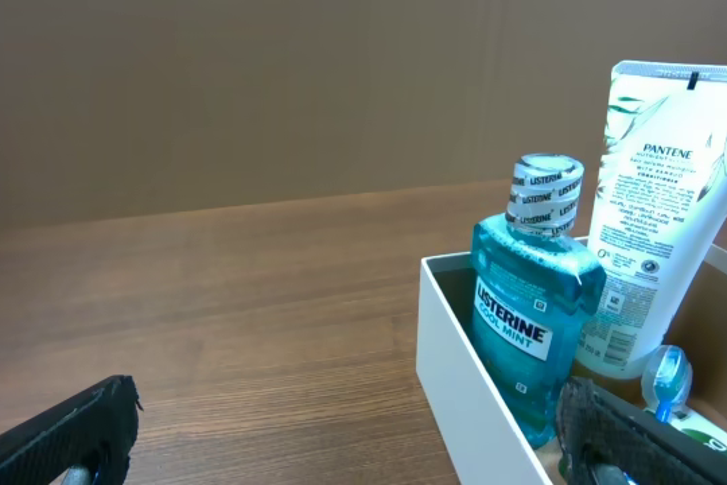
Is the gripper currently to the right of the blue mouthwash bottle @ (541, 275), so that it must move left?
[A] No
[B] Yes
A

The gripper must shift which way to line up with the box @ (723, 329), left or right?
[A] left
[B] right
B

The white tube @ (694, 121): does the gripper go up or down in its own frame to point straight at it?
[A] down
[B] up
B

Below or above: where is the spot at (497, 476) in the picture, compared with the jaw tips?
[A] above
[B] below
B

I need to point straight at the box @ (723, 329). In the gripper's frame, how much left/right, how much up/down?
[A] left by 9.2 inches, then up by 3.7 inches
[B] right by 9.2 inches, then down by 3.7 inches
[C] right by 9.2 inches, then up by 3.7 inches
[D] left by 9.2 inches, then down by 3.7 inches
B

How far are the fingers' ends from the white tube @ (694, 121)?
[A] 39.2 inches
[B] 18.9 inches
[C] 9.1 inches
C

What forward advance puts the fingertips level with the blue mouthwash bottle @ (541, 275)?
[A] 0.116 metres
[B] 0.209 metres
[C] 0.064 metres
A

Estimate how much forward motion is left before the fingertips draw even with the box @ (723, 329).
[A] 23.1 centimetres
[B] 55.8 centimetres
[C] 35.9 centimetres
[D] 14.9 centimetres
D

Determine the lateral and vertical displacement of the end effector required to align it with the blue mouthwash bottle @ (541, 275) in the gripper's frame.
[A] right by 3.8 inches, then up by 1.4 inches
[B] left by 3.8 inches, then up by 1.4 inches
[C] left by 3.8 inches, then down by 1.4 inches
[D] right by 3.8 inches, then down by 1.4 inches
D

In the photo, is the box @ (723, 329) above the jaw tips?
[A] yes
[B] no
A

